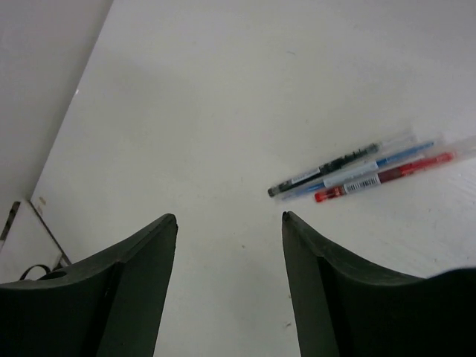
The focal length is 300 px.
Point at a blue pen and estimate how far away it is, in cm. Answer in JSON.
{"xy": [370, 166], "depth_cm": 25.4}
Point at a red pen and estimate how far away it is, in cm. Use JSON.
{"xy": [409, 169], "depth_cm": 23.9}
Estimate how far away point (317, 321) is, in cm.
8.4
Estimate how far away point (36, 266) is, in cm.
52.9
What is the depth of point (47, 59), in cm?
50.4
